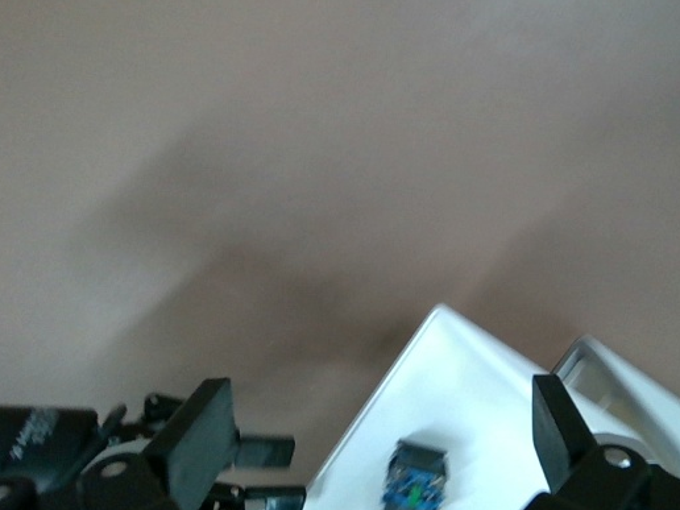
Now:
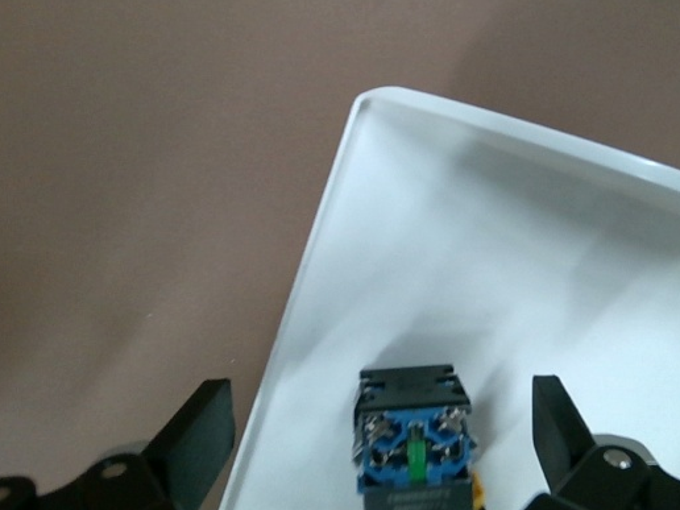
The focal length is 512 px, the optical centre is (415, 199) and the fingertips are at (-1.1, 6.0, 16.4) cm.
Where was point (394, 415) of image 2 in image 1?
[411, 469]
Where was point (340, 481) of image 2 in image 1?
[371, 494]
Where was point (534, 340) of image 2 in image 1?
[488, 454]
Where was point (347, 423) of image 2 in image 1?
[383, 466]
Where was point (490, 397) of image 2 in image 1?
[466, 473]
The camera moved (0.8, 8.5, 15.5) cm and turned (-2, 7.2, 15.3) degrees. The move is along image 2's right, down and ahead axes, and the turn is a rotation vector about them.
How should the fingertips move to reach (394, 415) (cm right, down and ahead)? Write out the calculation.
Same point in image 1: (411, 469)
Lens distortion: small, but there's too little parallax to triangulate reliably
Estimated depth ≈ 13.6 cm
Right of the camera = (x - centre x) × depth / focal length = (394 - 415) × 13.6 / 512 = -0.6 cm
Down from the camera = (y - centre y) × depth / focal length = (415 - 199) × 13.6 / 512 = 5.7 cm
Offset = (right, down, depth) - fingertips = (-0.6, 5.7, 13.6) - (-1.1, 6.0, 16.4) = (0.5, -0.3, -2.8) cm
Is that point where the fingertips would close? maybe
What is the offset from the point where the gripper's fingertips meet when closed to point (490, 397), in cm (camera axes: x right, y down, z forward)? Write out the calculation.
Same point in image 1: (466, 473)
Lens distortion: small, but there's too little parallax to triangulate reliably
Estimated depth ≈ 18.2 cm
Right of the camera = (x - centre x) × depth / focal length = (490 - 415) × 18.2 / 512 = 2.7 cm
Down from the camera = (y - centre y) × depth / focal length = (397 - 199) × 18.2 / 512 = 7.0 cm
Offset = (right, down, depth) - fingertips = (2.7, 7.0, 18.2) - (-1.1, 6.0, 16.4) = (3.8, 1.0, 1.8) cm
Is that point where the fingertips would close? no
